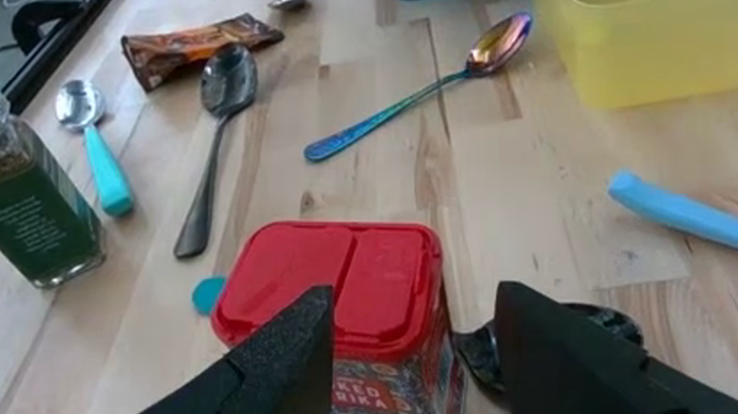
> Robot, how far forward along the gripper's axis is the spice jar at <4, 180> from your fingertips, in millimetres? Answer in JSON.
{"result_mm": 168}
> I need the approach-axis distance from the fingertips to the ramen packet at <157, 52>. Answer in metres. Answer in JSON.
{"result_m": 0.369}
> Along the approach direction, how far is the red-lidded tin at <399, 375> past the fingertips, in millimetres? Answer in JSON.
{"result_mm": 36}
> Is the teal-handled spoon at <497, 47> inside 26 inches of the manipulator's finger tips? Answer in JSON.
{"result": true}
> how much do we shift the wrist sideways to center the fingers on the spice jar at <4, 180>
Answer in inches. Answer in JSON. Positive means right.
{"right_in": -7.3}
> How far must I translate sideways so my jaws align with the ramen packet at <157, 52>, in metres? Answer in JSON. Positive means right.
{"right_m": -0.173}
